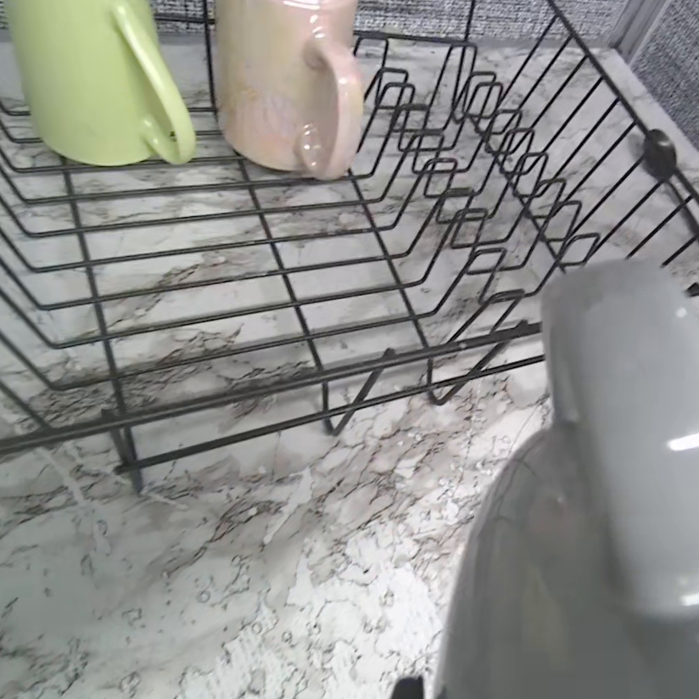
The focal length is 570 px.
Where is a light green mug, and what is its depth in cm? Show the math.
Location: (99, 88)
Opposite edges: (20, 68), (153, 21)
Apparent size = sqrt((153 - 20)^2 + (68 - 21)^2) = 141 px
Actual size ≈ 7.9 cm
Distance = focal length * actual size / apparent size = 570 * 7.9 / 141 = 31.9 cm
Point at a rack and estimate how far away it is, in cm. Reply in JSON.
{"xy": [189, 307], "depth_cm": 35.9}
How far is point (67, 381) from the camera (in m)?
0.314
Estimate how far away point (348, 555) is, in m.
0.320
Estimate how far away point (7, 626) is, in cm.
25.6
